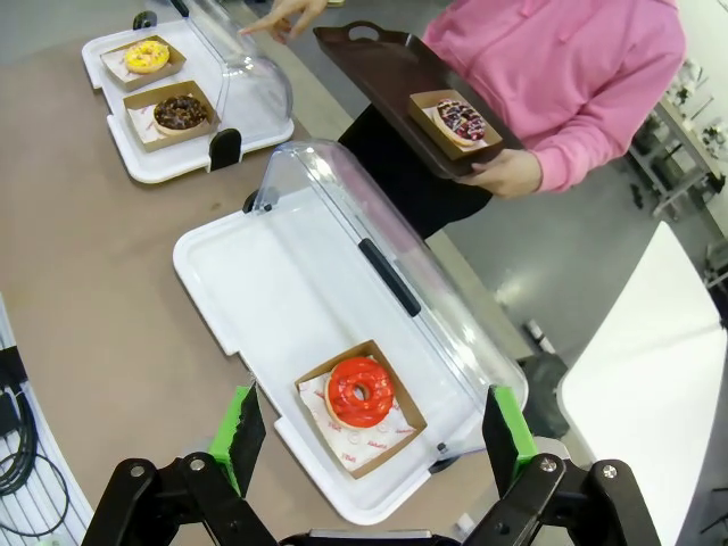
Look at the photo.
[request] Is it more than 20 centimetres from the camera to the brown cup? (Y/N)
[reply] There isn't a brown cup in this view.
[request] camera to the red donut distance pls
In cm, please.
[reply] The red donut has a depth from the camera of 52.7 centimetres.
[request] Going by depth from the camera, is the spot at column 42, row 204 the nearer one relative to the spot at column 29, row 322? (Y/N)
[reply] N
